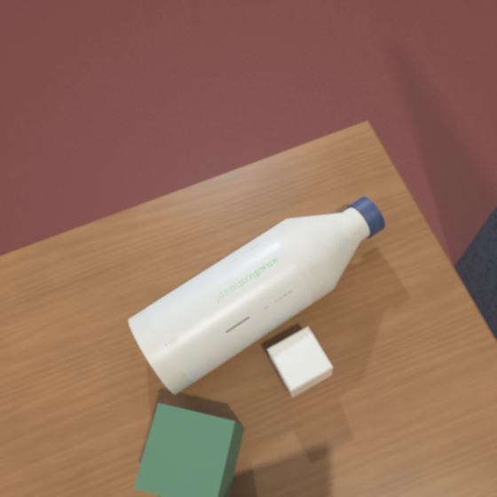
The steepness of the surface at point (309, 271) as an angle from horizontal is 37 degrees.
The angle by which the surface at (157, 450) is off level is 0 degrees.
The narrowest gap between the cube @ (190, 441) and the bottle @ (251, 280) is 9 mm.
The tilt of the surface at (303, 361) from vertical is 90 degrees.
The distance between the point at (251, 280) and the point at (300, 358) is 65 mm.
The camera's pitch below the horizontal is 66 degrees.
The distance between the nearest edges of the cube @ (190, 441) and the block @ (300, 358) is 41 mm.
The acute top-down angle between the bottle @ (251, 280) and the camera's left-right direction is 33 degrees.
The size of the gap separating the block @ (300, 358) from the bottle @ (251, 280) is 11 mm.
